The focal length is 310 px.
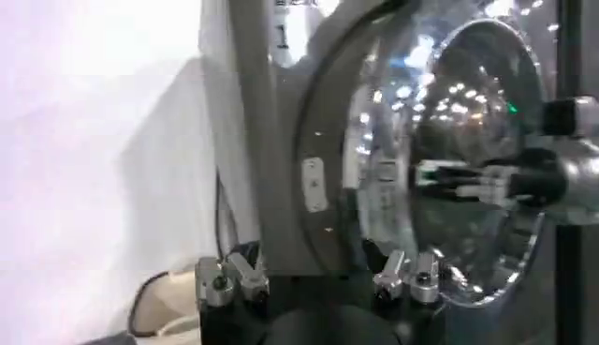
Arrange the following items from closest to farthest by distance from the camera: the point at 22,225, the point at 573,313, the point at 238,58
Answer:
the point at 238,58
the point at 573,313
the point at 22,225

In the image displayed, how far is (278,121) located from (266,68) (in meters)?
0.076

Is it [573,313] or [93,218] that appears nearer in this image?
[573,313]

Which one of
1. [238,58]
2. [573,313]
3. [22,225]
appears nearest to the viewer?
[238,58]

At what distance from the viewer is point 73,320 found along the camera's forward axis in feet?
3.717

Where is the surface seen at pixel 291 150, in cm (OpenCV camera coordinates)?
(-0.9, -3.4, 46.4)

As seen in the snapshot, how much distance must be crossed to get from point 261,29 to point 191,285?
943mm

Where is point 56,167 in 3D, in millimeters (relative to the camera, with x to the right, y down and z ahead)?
(-856, -20, 1089)

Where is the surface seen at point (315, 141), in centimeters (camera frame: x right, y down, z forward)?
(2.8, -4.8, 46.9)

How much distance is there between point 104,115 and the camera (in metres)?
1.126

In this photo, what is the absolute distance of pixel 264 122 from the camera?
17.91 inches

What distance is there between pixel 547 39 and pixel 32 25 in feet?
4.867

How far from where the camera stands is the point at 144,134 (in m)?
1.175

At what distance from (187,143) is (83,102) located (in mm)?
380

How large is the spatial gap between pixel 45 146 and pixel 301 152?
107.9 cm

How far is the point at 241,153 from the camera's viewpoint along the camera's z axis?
0.518 metres

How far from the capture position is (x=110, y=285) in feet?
3.834

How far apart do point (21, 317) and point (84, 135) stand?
67.1cm

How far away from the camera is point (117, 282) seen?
1.176 m

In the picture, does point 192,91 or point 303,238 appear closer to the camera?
point 303,238

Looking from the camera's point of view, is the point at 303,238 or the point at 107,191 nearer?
the point at 303,238

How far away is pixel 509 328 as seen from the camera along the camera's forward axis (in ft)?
2.244

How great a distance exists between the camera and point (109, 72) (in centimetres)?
112.1
